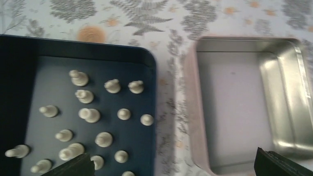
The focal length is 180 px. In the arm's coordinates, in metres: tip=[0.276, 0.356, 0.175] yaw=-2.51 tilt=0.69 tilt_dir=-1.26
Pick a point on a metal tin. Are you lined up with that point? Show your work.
Metal tin: pixel (246, 102)
Spot straight below the gripper: (153, 147)
Error right in the picture ≈ 0.157 m
Error up in the picture ≈ 0.069 m
Picture right, in the arm's axes = (cos(yaw), sin(yaw)) = (cos(-2.51), sin(-2.51)) = (-0.807, -0.590)
Picture up, in the arm's axes = (-sin(yaw), cos(yaw)) = (0.590, -0.807)
Move = error right * picture right + error up * picture up = 0.157 * (-0.807, -0.590) + 0.069 * (0.590, -0.807) = (-0.086, -0.148) m
Goal = tip + move = (0.276, 0.356) + (-0.086, -0.148) = (0.190, 0.208) m
Distance to move = sqrt((-0.086)^2 + (-0.148)^2) = 0.171 m
Lined up (within 0.02 m)? 0.171 >= 0.02, so no
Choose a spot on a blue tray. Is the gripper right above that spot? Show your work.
Blue tray: pixel (148, 82)
Spot straight below the gripper: (153, 147)
Error right in the picture ≈ -0.006 m
Error up in the picture ≈ 0.094 m
Picture right, in the arm's axes = (cos(yaw), sin(yaw)) = (cos(-2.51), sin(-2.51)) = (-0.807, -0.590)
Picture up, in the arm's axes = (-sin(yaw), cos(yaw)) = (0.590, -0.807)
Move = error right * picture right + error up * picture up = -0.006 * (-0.807, -0.590) + 0.094 * (0.590, -0.807) = (0.060, -0.072) m
Goal = tip + move = (0.276, 0.356) + (0.060, -0.072) = (0.336, 0.284) m
Distance to move = sqrt(0.060^2 + (-0.072)^2) = 0.094 m
Lined up (within 0.02 m)? 0.094 >= 0.02, so no
